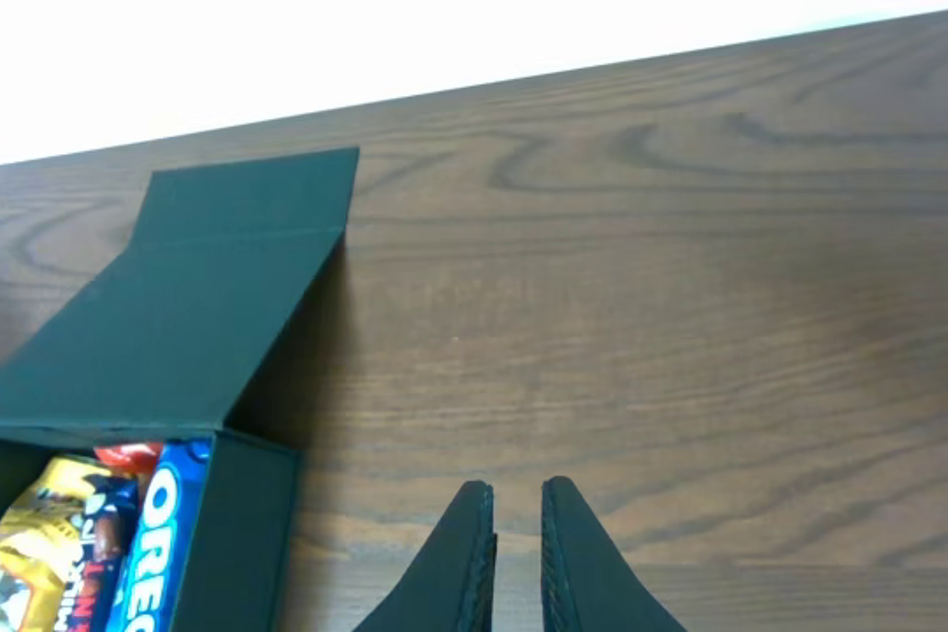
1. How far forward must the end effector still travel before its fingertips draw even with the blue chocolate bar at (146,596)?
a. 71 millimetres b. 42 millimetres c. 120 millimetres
c.
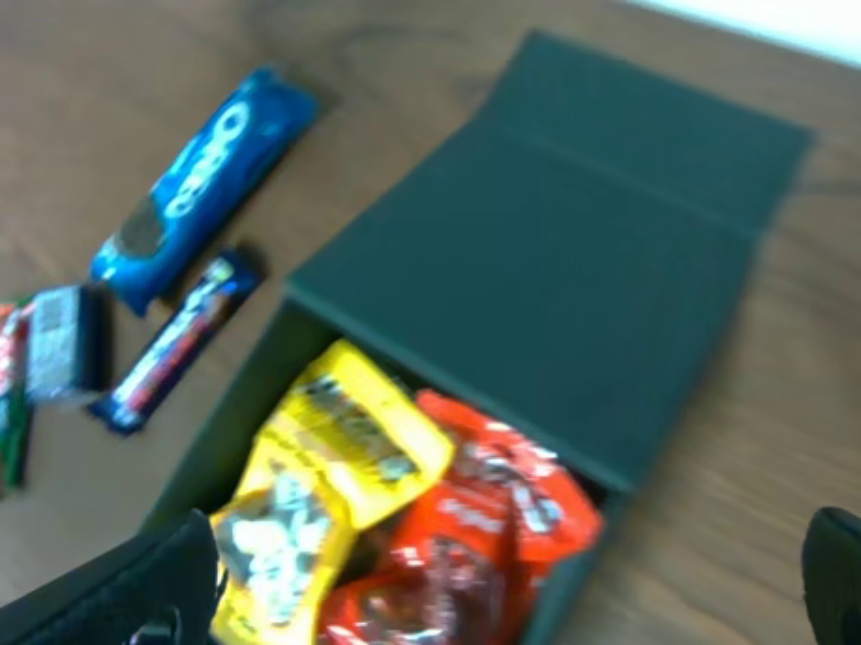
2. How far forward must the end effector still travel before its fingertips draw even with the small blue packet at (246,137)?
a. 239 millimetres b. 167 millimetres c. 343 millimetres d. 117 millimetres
c.
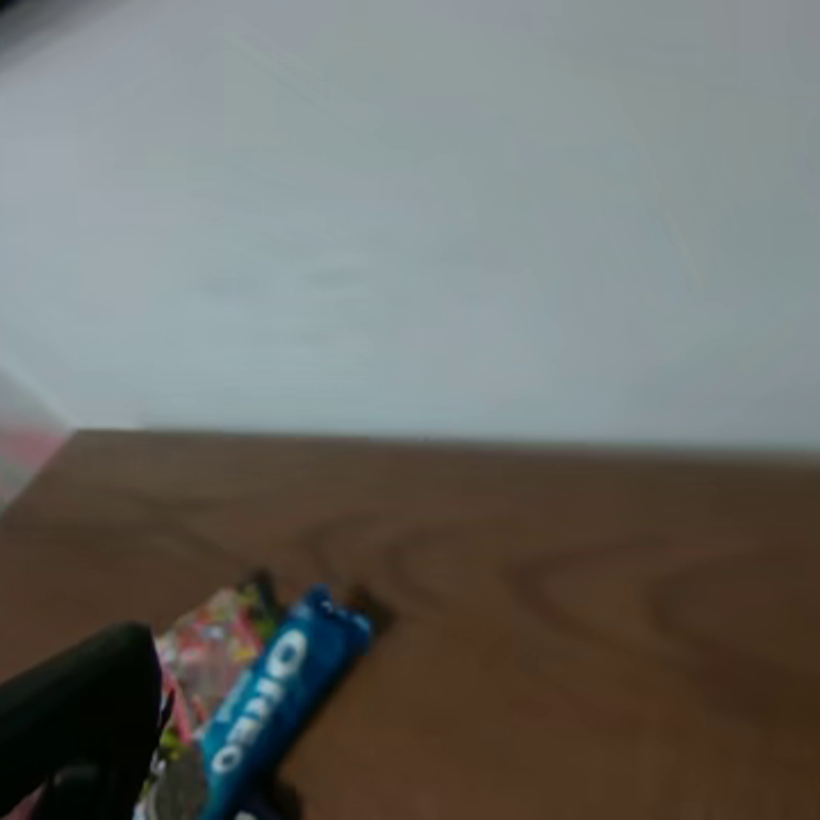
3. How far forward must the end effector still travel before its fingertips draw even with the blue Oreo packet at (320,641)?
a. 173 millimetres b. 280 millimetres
b.
